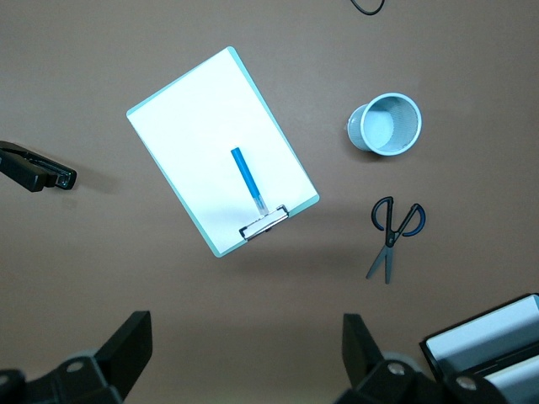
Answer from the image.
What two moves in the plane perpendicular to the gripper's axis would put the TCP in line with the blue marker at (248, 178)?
Left by 2.6 cm, then up by 5.7 cm
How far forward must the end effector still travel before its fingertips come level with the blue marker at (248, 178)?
41.5 cm
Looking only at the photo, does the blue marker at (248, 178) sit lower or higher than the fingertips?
Higher
